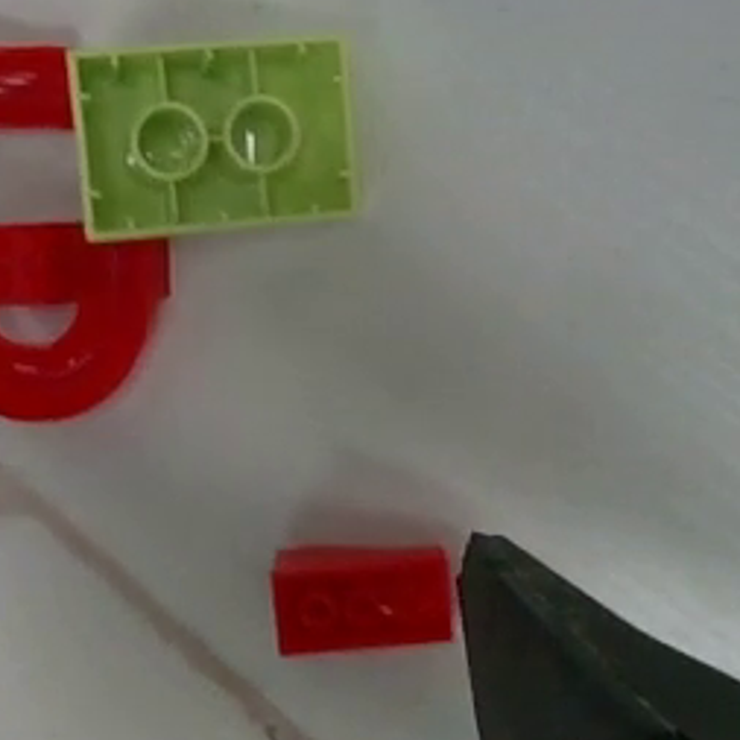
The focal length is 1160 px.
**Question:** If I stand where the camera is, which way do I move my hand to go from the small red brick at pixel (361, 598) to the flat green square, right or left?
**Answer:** left

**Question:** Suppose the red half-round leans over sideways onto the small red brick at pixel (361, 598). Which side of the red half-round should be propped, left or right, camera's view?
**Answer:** right

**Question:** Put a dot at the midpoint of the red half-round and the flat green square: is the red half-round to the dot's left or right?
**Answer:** left

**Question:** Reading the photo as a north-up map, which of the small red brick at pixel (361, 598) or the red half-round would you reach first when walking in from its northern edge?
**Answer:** the red half-round

